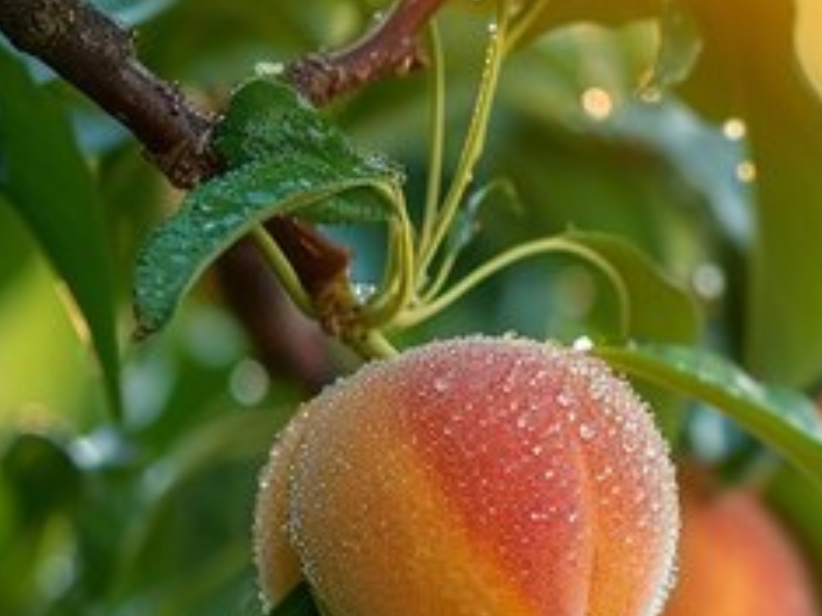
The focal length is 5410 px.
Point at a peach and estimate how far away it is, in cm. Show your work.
Location: (477, 523)
Edges: (267, 467), (669, 575)
Span in pixels = √((669 − 267)² + (575 − 467)²) = 416 px
Real span ≈ 6.7 cm
Distance from the camera = focal length × real span / span in pixels = 5410 × 6.7 / 416 = 87.1 cm
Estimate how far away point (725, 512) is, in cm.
103.7
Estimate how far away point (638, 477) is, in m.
0.88
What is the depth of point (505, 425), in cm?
86.9
